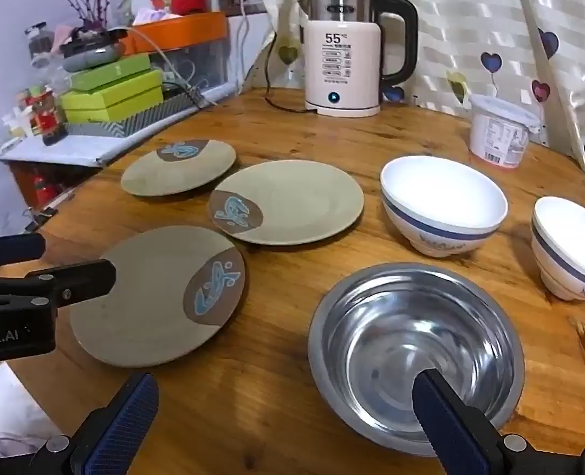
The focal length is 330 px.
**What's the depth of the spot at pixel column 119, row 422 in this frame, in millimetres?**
Roughly 70 millimetres.

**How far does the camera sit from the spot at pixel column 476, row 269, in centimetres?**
It's 26.4 centimetres away.

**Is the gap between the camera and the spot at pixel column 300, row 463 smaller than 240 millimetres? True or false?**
True

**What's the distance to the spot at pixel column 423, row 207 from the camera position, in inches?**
I'd estimate 11.2 inches.

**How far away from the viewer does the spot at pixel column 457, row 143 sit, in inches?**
Maybe 19.2 inches.

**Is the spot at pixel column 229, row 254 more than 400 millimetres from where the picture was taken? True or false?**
False

